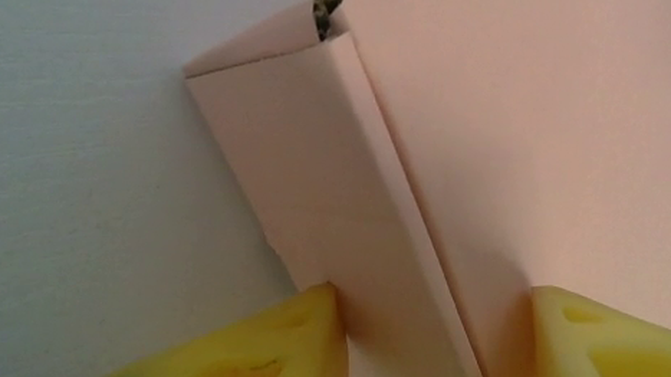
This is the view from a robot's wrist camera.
Aligning the claw with the paper box near (565,127) in the gripper's frame takes 25 mm right and 23 mm up.
The along-axis distance from the fingertips to the paper box near (565,127) works out to 25 mm.
